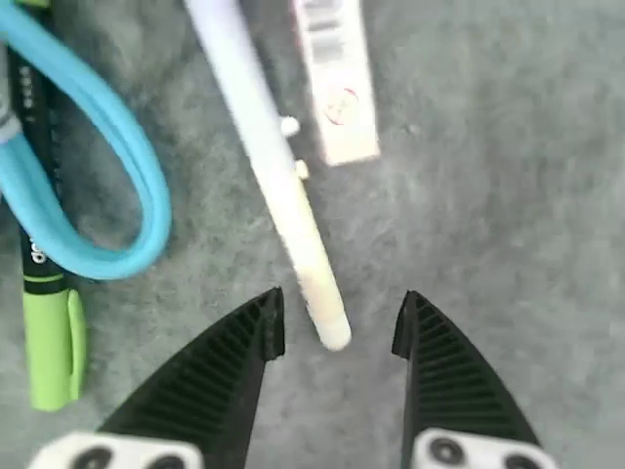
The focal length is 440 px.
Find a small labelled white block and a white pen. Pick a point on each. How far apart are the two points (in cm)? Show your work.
Small labelled white block: at (337, 78), depth ≈ 13.3 cm
White pen: at (264, 176), depth ≈ 13.6 cm
Offset in the image plane ≈ 3.7 cm
Depth offset = 13.6 − 13.3 = 0.3 cm
Straight-line distance = √(offset in the image plane² + depth offset²) = √(3.7² + 0.3²) = 3.7 cm
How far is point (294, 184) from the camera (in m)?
0.139
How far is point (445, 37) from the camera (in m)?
0.142
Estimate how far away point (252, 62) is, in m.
0.128
